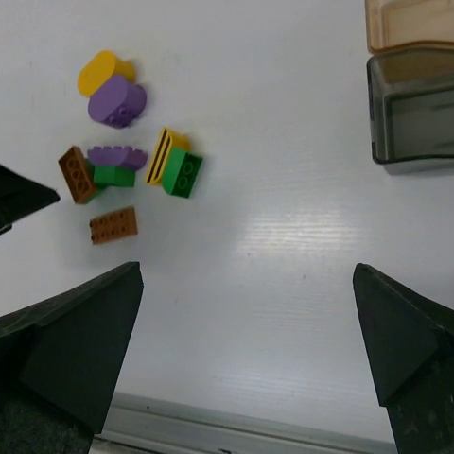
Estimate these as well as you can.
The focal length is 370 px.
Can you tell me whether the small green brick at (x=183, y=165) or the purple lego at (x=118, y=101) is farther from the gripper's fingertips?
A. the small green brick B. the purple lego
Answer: B. the purple lego
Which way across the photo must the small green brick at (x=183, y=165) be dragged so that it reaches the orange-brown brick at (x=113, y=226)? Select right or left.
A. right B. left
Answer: B. left
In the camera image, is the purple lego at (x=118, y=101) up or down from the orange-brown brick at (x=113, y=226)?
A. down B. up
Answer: B. up
